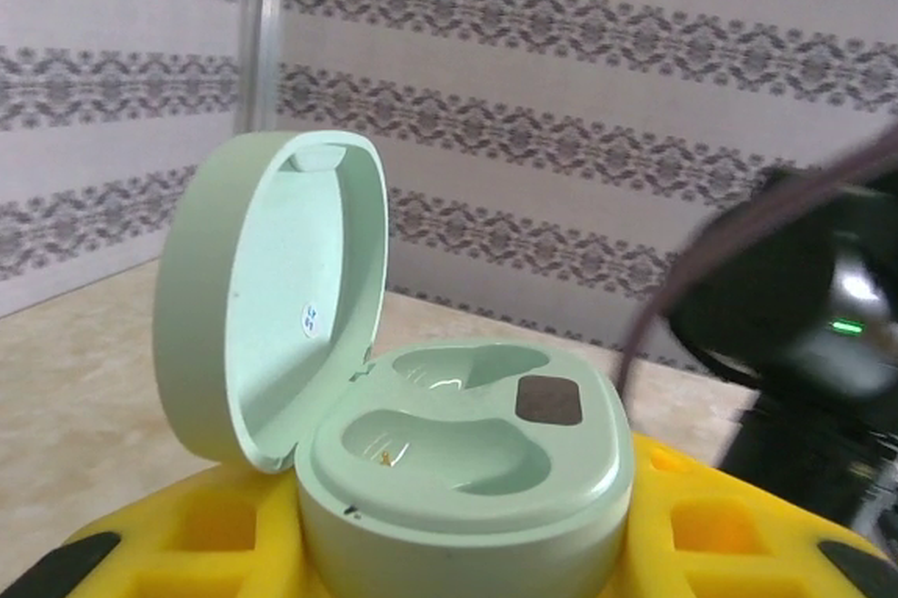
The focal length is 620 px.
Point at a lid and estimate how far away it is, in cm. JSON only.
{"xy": [274, 257], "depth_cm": 8.4}
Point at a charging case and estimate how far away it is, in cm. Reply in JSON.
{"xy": [465, 468], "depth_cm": 7.3}
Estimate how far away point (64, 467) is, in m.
0.396
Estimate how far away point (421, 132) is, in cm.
78.5
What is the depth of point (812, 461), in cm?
23.2
